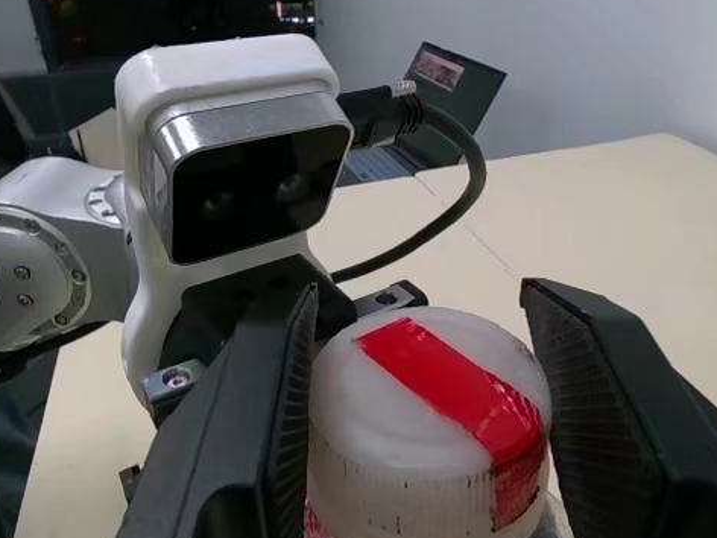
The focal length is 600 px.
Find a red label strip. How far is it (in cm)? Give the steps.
Location: (447, 380)
Endpoints: (404, 320), (534, 492)
Size in pixels = √((534 - 404)² + (492 - 320)²) = 216 px
True size ≈ 3.0 cm
Depth = focal length × true size / size in pixels = 600 × 3.0 / 216 = 8.3 cm
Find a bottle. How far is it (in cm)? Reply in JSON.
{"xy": [430, 465], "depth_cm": 7.7}
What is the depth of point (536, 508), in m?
0.08
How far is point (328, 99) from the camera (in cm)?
12.3
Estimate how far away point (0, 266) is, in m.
0.21
